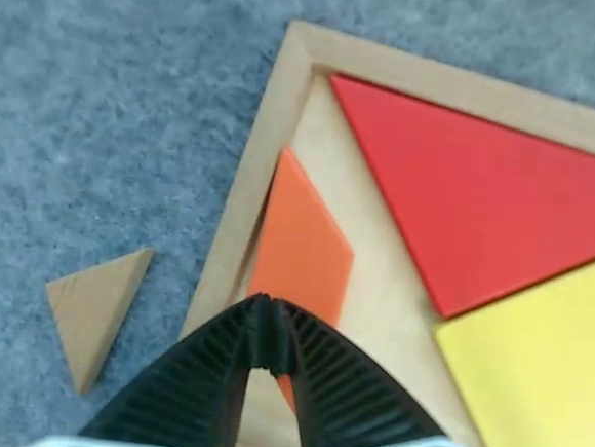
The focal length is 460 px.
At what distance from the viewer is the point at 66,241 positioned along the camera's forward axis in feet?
0.475

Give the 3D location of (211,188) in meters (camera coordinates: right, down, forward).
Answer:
(-0.025, -0.010, 0.136)

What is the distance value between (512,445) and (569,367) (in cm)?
2.3

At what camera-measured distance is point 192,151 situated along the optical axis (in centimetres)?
13.7

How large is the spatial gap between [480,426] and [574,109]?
3.13 inches

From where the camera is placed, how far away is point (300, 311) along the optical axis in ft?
0.370

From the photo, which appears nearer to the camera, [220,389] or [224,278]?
[220,389]

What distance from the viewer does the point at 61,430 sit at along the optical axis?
0.145m

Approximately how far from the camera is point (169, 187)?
0.454 ft

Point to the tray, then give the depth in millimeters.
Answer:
(261, 171), 124 millimeters

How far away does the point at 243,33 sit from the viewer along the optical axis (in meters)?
0.134

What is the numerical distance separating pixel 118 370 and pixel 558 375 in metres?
0.121

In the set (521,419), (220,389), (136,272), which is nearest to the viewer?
(220,389)

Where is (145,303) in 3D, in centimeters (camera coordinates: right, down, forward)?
(-4.6, 2.4, 14.0)

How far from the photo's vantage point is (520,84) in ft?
0.394

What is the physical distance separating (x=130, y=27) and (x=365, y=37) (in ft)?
0.232

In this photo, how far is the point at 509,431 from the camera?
0.112 meters

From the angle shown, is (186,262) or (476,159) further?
(186,262)
